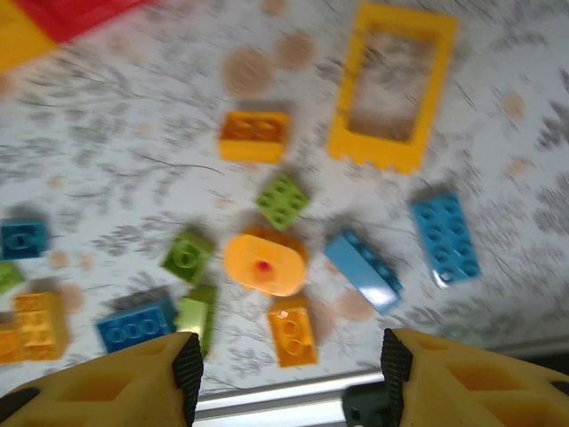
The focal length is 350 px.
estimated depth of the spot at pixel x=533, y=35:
9.2 in.
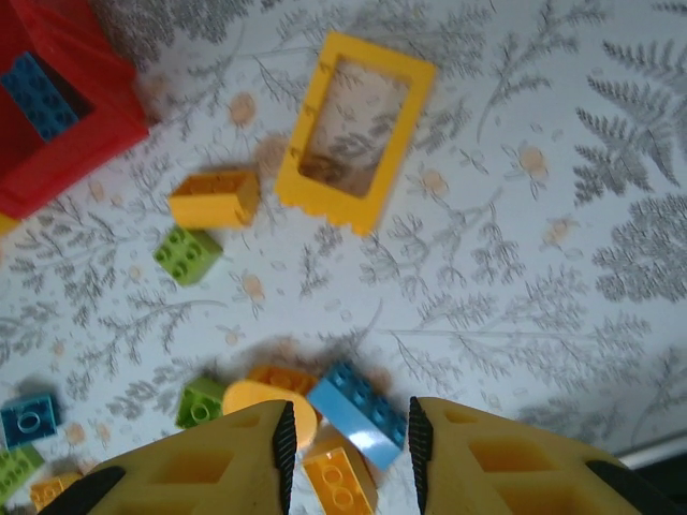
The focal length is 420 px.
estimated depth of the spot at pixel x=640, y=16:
8.9 in.
